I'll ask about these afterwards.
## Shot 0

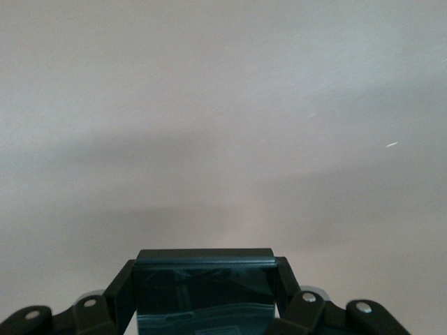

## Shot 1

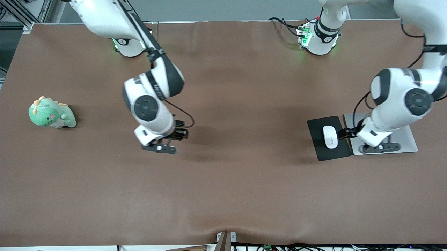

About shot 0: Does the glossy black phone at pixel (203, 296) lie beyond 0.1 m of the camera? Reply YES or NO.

YES

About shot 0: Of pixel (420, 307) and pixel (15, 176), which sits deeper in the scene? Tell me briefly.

I think pixel (420, 307).

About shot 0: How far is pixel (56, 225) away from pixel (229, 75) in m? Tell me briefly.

It's about 0.248 m.

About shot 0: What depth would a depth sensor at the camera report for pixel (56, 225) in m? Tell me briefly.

I'd say 0.297 m.

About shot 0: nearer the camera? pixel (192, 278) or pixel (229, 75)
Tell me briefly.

Pixel (192, 278) is closer.

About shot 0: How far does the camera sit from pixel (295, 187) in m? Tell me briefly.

Estimated at 0.301 m.

